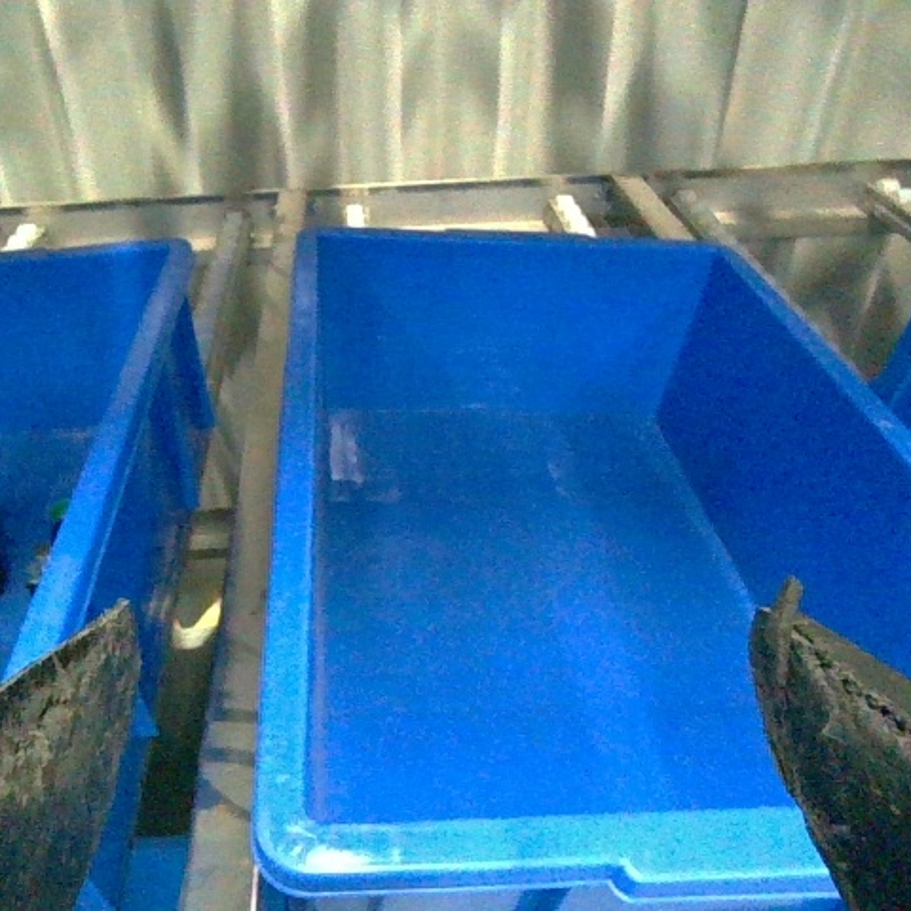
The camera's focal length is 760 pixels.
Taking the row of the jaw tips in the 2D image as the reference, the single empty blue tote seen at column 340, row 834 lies below it.
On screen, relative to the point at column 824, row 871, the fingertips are higher.
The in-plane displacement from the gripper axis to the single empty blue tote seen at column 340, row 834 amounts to 1.9 cm left and 14.1 cm down.
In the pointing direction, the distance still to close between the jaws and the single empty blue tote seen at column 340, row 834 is 6.6 cm.
